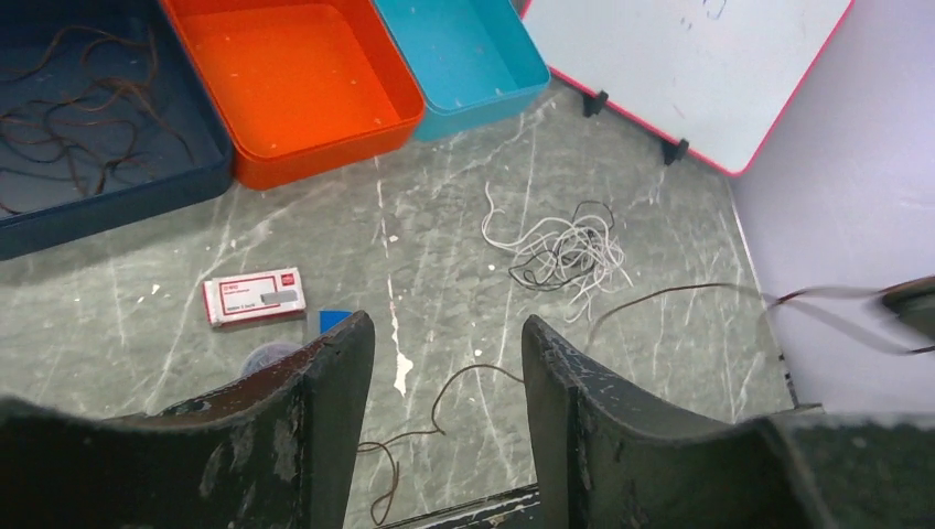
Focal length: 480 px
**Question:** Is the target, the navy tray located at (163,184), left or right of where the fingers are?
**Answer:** left

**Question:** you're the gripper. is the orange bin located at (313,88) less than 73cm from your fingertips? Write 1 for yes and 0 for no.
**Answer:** 1

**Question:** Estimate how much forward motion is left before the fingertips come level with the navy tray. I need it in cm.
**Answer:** 18.0

